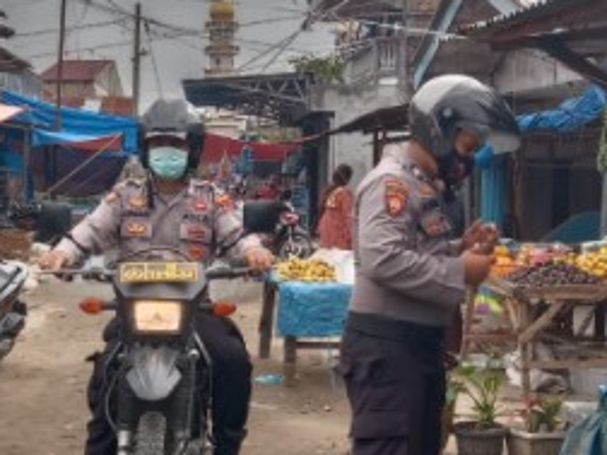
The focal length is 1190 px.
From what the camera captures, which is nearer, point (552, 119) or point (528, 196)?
point (552, 119)

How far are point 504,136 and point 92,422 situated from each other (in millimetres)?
2136

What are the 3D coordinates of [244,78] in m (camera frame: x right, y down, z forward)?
(-1.56, -3.87, 31.11)

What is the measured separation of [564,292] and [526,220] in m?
12.1

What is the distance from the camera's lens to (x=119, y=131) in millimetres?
24260

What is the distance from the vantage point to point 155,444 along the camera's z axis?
4.35 metres

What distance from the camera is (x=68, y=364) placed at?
11.0 metres

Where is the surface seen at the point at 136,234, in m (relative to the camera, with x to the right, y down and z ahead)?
(-0.76, 0.03, 5.34)

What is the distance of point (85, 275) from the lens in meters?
5.11

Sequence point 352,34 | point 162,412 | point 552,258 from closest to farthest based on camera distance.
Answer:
point 162,412 < point 552,258 < point 352,34

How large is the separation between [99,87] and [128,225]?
62.0 metres

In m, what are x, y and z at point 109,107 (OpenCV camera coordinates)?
(-9.41, -5.84, 57.33)

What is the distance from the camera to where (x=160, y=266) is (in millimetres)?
4656

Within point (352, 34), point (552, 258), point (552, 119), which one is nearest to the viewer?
point (552, 258)

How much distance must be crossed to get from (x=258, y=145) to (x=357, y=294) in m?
33.2

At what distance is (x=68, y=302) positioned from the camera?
52.9 feet

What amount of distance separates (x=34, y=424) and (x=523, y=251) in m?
4.76

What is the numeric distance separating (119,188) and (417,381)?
182cm

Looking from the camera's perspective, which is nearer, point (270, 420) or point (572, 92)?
point (270, 420)

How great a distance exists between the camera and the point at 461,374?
25.3 ft

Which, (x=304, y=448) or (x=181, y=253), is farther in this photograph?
(x=304, y=448)

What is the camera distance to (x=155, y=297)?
4.55 m

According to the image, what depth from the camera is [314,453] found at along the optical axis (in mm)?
7662
